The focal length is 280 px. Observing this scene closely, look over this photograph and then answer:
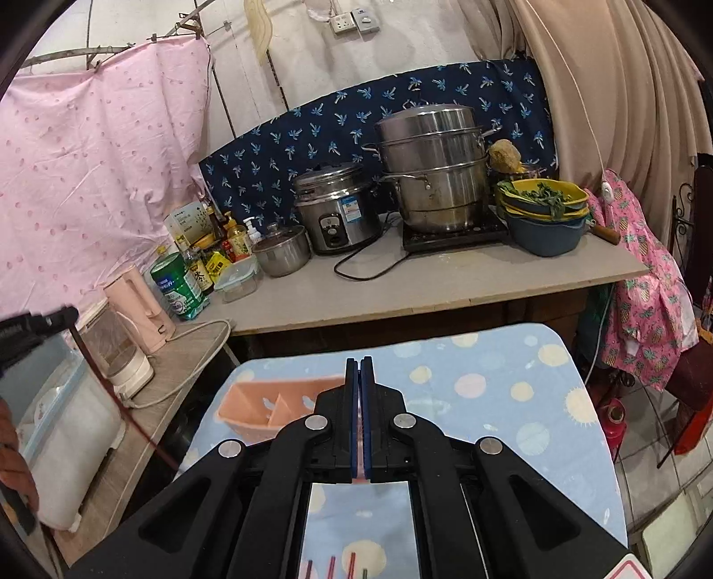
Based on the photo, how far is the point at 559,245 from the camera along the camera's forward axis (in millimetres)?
506

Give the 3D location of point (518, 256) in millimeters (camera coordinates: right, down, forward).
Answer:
(383, -102, 580)

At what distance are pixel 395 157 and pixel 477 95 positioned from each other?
50.8 centimetres

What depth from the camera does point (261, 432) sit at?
10.02 inches

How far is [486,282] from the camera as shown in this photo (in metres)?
0.54

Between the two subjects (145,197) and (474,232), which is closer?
(474,232)

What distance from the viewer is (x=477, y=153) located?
0.56m

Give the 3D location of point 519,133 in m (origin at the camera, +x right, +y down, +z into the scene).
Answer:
(0.549, -0.564, 0.698)

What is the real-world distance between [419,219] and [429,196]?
8.4cm

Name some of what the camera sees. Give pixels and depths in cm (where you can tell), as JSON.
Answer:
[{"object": "pink divided utensil tray", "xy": [272, 408]}, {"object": "blue dotted tablecloth", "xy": [490, 392], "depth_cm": 35.5}]

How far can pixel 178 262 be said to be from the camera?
73.5 cm

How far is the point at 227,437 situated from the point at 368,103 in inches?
41.45

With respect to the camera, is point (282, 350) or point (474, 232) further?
point (282, 350)

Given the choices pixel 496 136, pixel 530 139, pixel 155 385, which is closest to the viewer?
pixel 155 385

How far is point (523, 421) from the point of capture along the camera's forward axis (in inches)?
11.60

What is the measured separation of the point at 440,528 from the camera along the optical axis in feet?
0.13

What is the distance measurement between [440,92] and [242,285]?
3.055ft

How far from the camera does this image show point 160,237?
2.837ft
